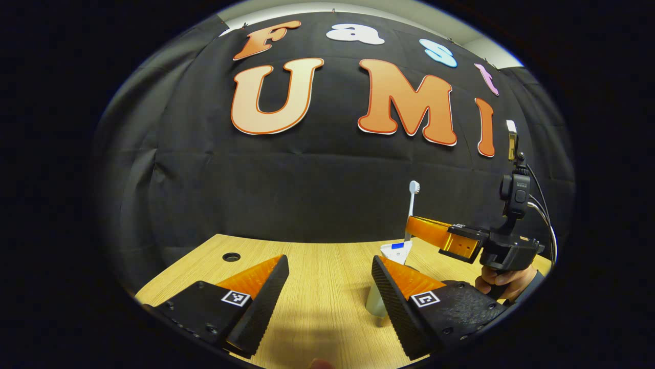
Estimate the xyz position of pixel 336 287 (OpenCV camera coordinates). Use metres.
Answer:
(0.024, 0.268, 0.322)

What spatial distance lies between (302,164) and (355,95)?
1.003ft

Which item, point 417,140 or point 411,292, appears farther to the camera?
point 417,140

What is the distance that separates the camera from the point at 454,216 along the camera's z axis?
538mm

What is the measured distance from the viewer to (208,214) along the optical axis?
0.527 metres

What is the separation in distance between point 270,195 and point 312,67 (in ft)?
1.690

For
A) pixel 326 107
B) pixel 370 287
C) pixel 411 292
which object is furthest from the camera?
pixel 326 107

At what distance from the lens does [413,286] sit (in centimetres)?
8.0

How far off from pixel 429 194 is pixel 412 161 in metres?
0.159

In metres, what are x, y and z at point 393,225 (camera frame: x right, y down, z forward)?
(0.239, 0.153, 0.539)

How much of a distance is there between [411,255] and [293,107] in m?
0.653

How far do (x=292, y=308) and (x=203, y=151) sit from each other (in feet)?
2.046

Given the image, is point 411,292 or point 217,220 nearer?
point 411,292

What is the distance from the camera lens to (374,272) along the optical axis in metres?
0.130

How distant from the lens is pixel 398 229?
544mm

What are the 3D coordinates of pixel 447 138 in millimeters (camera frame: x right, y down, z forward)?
(438, -204, 452)

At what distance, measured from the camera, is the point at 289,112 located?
0.449 m

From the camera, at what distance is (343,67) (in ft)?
1.326

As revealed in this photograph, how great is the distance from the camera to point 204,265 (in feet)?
1.102

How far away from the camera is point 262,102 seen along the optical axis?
441 millimetres

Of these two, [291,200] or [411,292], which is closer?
[411,292]

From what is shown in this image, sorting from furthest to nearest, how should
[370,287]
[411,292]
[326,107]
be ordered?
[326,107] → [370,287] → [411,292]

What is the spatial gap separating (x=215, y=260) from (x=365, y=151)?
61.0 cm
